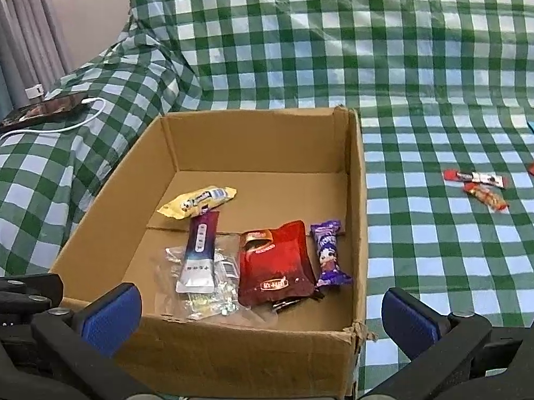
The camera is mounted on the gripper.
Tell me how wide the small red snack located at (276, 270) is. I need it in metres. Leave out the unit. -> 0.075
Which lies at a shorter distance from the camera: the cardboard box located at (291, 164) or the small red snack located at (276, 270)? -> small red snack
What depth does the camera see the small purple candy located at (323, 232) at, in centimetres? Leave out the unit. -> 44.9
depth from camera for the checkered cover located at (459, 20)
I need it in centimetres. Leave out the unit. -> 65.5
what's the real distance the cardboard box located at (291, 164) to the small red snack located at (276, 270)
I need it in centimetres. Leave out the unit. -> 21.2
